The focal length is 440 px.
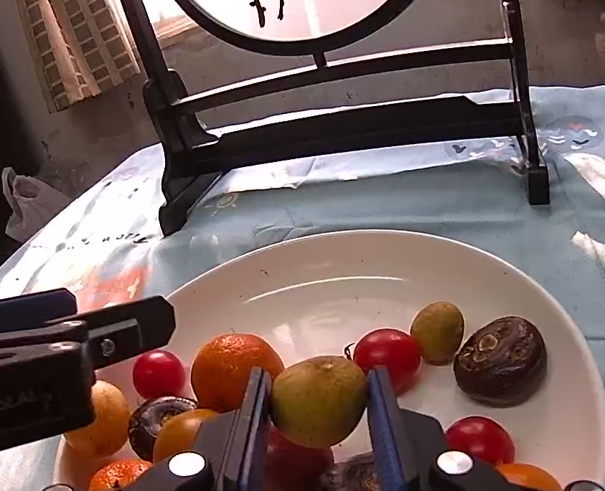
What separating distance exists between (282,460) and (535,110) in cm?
44.3

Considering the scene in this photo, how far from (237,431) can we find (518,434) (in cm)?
13.2

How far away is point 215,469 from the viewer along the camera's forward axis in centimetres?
7.9

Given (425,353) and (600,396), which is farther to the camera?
(425,353)

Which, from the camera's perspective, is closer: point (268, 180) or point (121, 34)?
point (268, 180)

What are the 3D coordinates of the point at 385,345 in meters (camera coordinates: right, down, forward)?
(0.038, 0.046, 0.196)

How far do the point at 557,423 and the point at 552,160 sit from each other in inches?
10.41

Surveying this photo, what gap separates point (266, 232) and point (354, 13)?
196mm

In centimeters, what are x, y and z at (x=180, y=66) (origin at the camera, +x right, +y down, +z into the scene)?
(-33.2, -48.6, 109.7)

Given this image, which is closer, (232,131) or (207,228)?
(207,228)

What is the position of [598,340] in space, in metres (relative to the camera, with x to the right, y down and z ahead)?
(0.152, 0.047, 0.187)

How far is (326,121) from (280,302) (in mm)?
202

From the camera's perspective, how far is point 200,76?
1.096 meters

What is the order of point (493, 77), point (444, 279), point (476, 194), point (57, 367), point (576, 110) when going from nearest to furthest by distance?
point (57, 367), point (444, 279), point (476, 194), point (576, 110), point (493, 77)

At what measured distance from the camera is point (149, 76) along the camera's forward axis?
16.44 inches

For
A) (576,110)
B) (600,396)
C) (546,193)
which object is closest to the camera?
(600,396)

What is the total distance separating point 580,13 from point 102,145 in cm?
139.6

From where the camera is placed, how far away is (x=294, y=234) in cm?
34.2

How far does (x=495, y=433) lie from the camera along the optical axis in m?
0.142

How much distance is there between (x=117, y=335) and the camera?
13.5 cm

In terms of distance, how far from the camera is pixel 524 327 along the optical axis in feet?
0.580

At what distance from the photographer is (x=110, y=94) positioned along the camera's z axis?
1.218 metres

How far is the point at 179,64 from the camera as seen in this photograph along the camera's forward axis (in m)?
1.096
